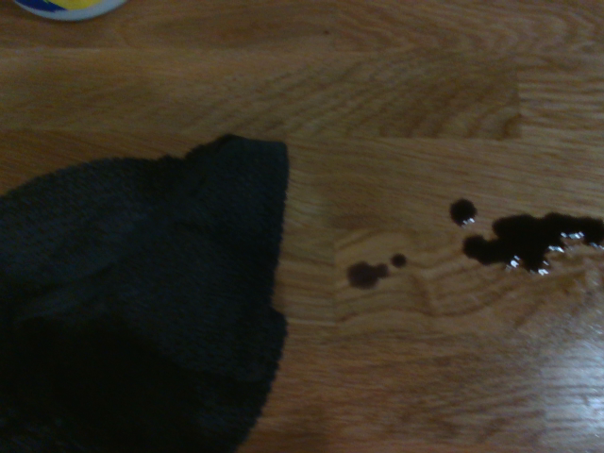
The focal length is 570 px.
spill in view	yes
